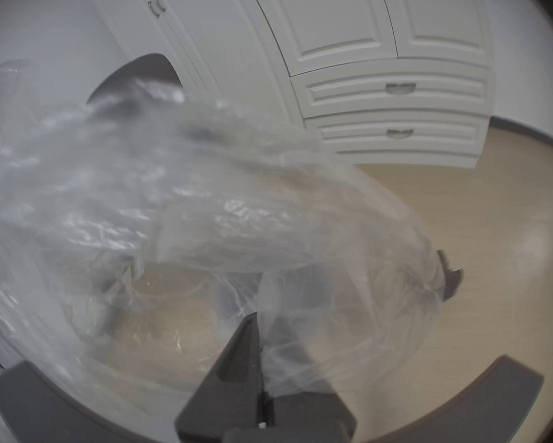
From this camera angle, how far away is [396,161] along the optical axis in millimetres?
693

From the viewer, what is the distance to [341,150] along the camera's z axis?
2.499 ft

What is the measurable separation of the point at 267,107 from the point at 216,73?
0.286m

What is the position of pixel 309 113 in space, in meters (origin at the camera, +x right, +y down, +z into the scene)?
(0.145, -0.453, 0.661)

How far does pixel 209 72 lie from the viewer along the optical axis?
609mm

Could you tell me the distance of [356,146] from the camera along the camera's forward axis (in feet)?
2.353

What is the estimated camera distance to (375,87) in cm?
48.5

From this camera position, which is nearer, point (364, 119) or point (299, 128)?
point (364, 119)

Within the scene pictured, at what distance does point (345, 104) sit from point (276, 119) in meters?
0.307

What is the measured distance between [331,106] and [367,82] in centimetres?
16.8

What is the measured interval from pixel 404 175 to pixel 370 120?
268 mm

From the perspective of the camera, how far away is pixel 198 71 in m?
0.609

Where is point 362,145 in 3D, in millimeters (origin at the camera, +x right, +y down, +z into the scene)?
(384, -332, 702)

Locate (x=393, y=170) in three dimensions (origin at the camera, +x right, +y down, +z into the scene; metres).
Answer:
(0.525, -0.228, 0.689)

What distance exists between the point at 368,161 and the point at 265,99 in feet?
1.795

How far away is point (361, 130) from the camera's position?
0.647 meters

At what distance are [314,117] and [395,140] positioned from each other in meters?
0.355

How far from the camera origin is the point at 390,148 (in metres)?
0.656

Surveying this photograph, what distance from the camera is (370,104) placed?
1.784 ft
